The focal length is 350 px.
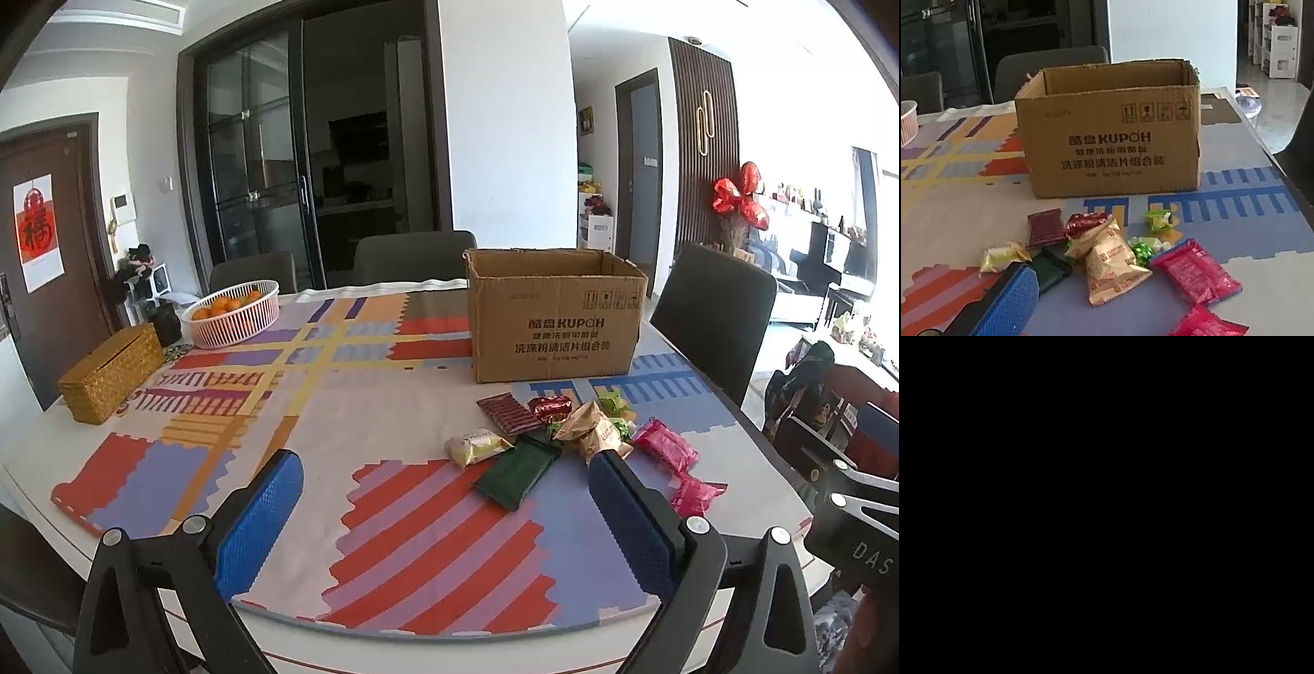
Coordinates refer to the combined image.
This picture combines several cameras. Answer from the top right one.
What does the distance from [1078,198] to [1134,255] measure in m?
0.167

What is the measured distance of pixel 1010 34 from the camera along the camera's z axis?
140.03 inches

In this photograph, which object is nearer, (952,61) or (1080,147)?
(1080,147)

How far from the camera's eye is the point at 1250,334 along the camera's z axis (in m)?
0.260

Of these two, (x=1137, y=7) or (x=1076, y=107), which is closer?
(x=1076, y=107)

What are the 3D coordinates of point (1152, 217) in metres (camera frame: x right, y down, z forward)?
(0.053, 0.059, 0.411)

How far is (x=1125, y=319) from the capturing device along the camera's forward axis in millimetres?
302

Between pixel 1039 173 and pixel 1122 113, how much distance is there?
14.6cm

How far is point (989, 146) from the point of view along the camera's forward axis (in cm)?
69.9

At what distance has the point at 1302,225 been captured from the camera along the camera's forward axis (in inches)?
14.50

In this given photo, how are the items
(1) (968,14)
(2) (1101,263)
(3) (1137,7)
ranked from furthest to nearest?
(1) (968,14) → (3) (1137,7) → (2) (1101,263)

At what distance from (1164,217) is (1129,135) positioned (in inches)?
4.30

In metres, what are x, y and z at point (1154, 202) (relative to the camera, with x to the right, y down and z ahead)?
(0.061, 0.046, 0.460)

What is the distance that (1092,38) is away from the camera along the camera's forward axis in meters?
1.650

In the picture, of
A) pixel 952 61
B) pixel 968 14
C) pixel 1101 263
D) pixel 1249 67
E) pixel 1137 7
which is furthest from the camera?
pixel 1249 67

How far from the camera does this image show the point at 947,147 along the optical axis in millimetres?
729

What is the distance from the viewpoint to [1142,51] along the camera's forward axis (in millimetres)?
1586

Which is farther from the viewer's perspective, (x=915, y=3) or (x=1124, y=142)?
(x=915, y=3)

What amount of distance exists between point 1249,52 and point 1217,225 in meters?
4.375

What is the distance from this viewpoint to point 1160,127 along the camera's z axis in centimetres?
42.1

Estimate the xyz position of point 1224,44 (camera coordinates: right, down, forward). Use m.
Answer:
(0.537, -0.591, 1.518)

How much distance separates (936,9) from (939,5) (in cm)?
2.7

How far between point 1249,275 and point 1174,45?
55.91 inches
